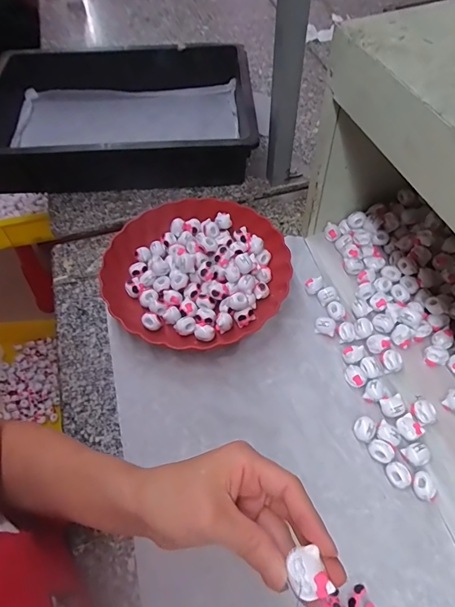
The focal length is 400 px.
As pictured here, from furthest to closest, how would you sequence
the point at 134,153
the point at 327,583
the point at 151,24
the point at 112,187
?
the point at 151,24
the point at 112,187
the point at 134,153
the point at 327,583

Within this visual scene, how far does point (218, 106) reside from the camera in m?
0.761

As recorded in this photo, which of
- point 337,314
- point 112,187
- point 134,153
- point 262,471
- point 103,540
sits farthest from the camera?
point 112,187

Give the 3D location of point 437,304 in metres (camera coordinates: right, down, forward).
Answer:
(0.251, 0.001, 0.481)

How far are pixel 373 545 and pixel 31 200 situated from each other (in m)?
0.988

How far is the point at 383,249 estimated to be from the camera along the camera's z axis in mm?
558

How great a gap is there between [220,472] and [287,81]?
0.493 m

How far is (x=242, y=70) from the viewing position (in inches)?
27.55

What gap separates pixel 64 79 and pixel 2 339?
77.3cm

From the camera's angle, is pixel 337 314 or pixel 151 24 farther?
pixel 151 24

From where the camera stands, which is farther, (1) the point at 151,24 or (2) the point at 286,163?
(1) the point at 151,24

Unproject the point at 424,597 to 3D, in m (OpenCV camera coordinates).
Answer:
(0.178, 0.266, 0.365)

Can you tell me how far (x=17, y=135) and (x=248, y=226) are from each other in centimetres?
50.5

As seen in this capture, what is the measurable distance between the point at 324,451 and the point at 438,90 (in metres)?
0.350

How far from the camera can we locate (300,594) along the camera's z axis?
0.221 m

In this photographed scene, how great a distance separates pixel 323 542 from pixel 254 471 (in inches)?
2.16

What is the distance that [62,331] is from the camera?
52.8 centimetres

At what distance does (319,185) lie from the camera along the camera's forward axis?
51.4cm

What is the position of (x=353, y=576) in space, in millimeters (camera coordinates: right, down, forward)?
(117, 253, 373)

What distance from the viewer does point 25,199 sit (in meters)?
0.985

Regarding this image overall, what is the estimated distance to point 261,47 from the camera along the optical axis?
3.104 feet

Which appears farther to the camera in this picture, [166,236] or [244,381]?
[166,236]

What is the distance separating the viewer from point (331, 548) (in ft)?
0.753
